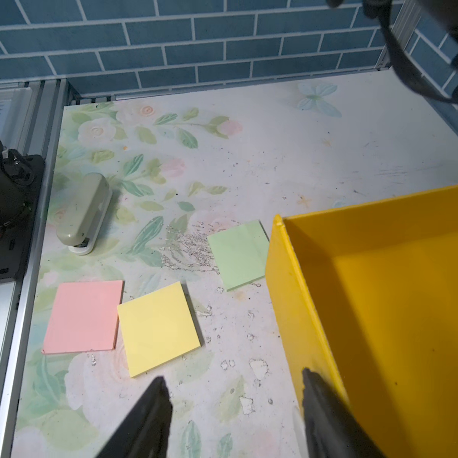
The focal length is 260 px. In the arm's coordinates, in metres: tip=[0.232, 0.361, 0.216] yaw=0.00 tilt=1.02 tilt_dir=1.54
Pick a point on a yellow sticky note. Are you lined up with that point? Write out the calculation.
Yellow sticky note: pixel (155, 320)
Going straight down, the gripper lands at: (223, 400)
Gap right in the picture ≈ -0.079 m
Gap up in the picture ≈ 0.073 m
Picture right, in the arm's axes = (cos(yaw), sin(yaw)) = (cos(0.00), sin(0.00)) = (1.000, 0.000)
Picture up, in the arm's axes = (-sin(yaw), cos(yaw)) = (0.000, 1.000)
Move = gap right × picture right + gap up × picture up = -0.079 × (1.000, 0.000) + 0.073 × (0.000, 1.000) = (-0.079, 0.073) m
Target = tip + move = (0.232, 0.361) + (-0.079, 0.073) = (0.153, 0.434) m
Distance to move = √((-0.079)² + 0.073²) = 0.108 m
Lined up (within 0.02 m)? 0.108 ≥ 0.02, so no
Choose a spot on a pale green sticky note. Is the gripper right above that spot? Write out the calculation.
Pale green sticky note: pixel (239, 245)
Going straight down, the gripper lands at: (223, 400)
Gap right in the picture ≈ 0.020 m
Gap up in the picture ≈ 0.171 m
Picture right, in the arm's axes = (cos(yaw), sin(yaw)) = (cos(0.00), sin(0.00)) = (1.000, 0.000)
Picture up, in the arm's axes = (-sin(yaw), cos(yaw)) = (0.000, 1.000)
Move = gap right × picture right + gap up × picture up = 0.020 × (1.000, 0.000) + 0.171 × (0.000, 1.000) = (0.020, 0.171) m
Target = tip + move = (0.232, 0.361) + (0.020, 0.171) = (0.252, 0.532) m
Distance to move = √(0.020² + 0.171²) = 0.172 m
Lined up (within 0.02 m)? 0.172 ≥ 0.02, so no
